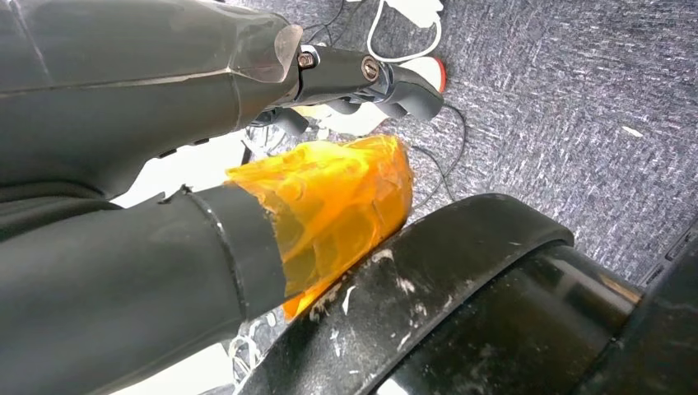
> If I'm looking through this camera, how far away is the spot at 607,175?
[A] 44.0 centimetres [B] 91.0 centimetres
A
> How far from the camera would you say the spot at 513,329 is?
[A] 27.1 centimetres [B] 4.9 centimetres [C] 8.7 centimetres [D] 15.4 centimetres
B
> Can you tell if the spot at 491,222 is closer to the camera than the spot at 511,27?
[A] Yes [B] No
A
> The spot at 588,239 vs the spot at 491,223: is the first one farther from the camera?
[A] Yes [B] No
A
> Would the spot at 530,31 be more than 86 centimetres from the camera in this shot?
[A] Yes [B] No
B
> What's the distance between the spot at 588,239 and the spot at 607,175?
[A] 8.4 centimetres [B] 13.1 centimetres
A
